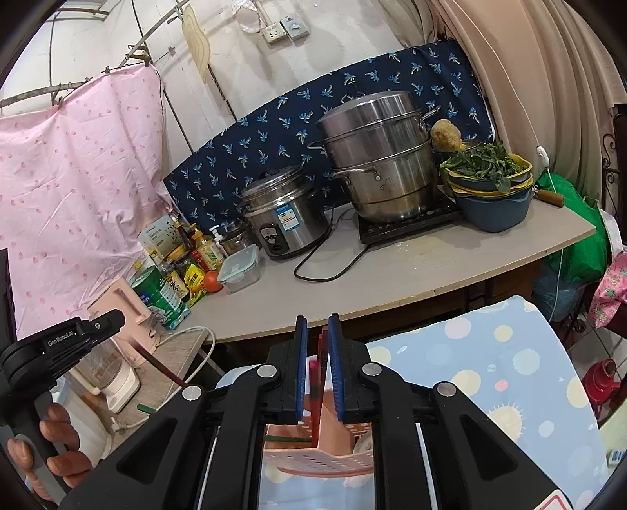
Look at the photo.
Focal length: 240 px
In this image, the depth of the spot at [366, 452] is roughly 0.174 m.
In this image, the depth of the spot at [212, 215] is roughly 1.095 m.
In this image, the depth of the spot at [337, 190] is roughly 0.946 m.
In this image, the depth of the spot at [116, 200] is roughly 0.729 m.
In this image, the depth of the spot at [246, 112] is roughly 0.886 m.
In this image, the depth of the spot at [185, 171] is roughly 0.951 m.
